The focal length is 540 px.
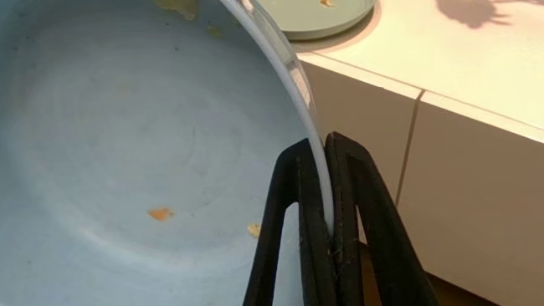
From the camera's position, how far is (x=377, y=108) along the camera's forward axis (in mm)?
604

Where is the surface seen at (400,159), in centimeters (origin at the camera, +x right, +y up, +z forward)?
(15.2, -0.8, 63.7)

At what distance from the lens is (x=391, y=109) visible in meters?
0.595

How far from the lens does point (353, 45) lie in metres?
0.633

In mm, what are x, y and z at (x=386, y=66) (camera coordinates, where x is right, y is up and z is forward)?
(128, 96, 606)

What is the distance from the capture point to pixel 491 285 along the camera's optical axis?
2.275 ft

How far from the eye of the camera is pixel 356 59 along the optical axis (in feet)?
2.018

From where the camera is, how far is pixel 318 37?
2.059 ft

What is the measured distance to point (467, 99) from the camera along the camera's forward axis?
56.2 cm

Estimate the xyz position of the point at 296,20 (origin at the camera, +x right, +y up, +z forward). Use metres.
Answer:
(0.030, 0.162, 0.669)

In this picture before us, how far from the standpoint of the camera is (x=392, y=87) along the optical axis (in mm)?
581

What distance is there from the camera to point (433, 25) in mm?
656
